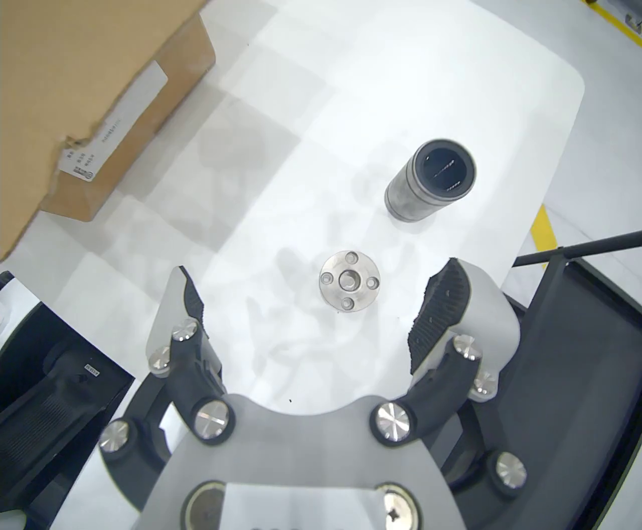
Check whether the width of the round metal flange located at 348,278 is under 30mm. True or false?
false

